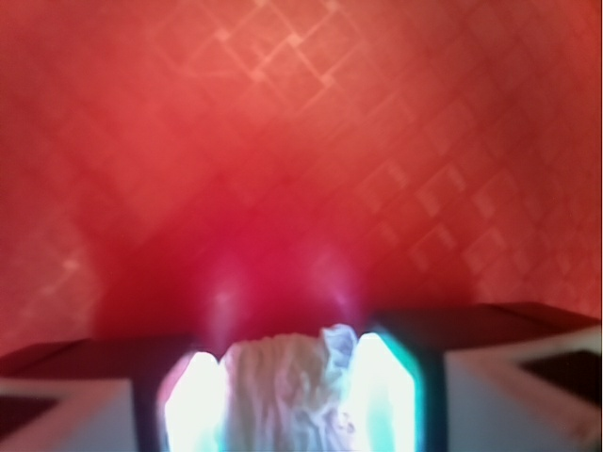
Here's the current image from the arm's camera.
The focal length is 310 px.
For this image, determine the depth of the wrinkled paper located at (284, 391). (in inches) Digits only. 2.5
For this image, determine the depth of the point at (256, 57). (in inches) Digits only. 2.0
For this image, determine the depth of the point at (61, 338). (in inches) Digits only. 2.4
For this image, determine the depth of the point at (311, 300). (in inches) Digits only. 2.5
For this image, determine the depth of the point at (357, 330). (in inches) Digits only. 2.6
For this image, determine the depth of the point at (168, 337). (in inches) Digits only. 2.4
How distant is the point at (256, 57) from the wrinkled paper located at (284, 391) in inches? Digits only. 2.5
